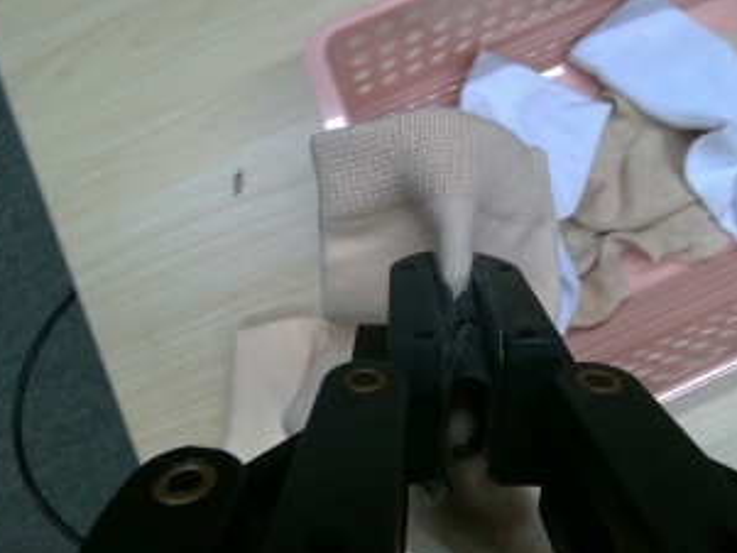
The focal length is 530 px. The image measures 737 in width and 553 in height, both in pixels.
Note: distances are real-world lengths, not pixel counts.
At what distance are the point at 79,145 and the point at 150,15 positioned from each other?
0.300 feet

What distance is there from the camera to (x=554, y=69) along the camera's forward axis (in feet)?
1.01

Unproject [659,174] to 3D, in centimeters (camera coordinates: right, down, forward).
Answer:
(15.9, -5.5, 27.8)

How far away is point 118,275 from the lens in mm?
322

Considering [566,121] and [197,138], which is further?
[197,138]

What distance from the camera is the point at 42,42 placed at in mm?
340

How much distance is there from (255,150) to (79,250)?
0.394 feet

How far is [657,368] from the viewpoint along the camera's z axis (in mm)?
241

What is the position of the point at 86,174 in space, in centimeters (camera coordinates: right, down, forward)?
(-16.8, -6.1, 32.9)

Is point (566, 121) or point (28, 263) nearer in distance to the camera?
point (566, 121)

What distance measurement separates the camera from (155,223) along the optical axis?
32.3 cm

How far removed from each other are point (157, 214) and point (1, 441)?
2.893 feet

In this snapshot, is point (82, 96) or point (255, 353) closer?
point (255, 353)

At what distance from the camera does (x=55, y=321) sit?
0.97m

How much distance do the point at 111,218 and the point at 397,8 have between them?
0.675 feet

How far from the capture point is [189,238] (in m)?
0.32

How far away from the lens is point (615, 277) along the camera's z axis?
11.20 inches

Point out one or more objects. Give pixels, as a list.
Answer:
- beige knit sock (432, 184)
